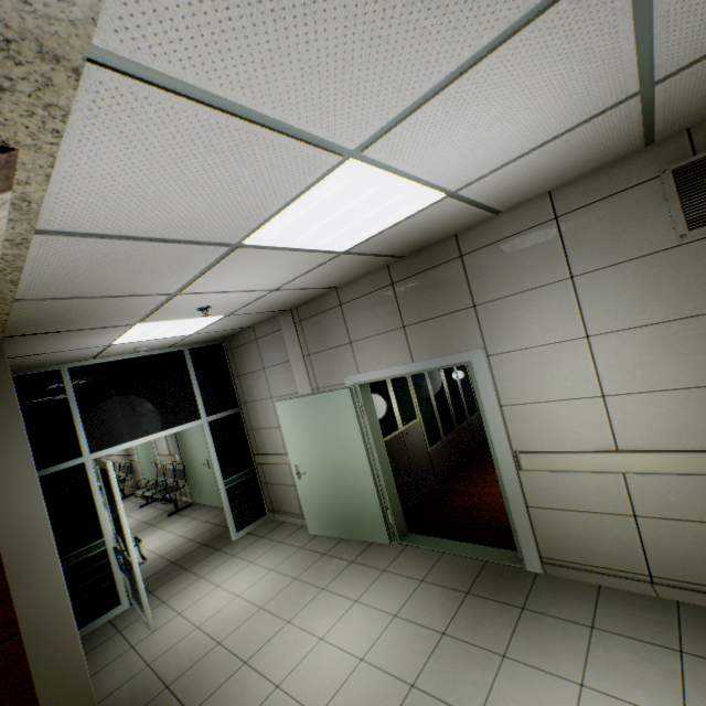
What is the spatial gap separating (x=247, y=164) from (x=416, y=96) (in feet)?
2.27

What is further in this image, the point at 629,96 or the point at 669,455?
the point at 669,455

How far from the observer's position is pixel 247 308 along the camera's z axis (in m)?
4.17

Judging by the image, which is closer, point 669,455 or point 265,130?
point 265,130

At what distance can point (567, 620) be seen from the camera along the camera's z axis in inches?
109

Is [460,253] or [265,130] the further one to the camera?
[460,253]

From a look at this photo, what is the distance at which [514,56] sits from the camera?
1.21 m

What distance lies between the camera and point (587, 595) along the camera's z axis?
2.95m

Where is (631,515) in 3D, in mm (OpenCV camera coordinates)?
(2218, 1295, 2811)

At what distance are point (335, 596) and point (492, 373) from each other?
2.86 m

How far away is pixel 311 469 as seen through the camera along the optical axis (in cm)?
503

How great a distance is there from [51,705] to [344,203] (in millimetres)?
4125

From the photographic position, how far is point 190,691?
3041mm

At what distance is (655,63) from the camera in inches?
57.6

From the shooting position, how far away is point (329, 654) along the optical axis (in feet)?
9.96

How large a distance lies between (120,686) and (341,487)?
2809 mm

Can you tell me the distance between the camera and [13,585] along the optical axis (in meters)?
2.58

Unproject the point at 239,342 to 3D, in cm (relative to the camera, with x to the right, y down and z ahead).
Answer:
(-193, -18, 602)

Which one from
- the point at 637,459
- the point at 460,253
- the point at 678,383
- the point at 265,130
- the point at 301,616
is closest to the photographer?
the point at 265,130

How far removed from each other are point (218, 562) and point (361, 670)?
3.18m

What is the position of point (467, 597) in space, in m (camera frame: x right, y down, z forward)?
(1.06, 2.26, 3.27)

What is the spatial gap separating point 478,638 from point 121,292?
12.5 feet

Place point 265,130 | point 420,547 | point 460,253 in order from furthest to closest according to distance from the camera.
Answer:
point 420,547 > point 460,253 > point 265,130
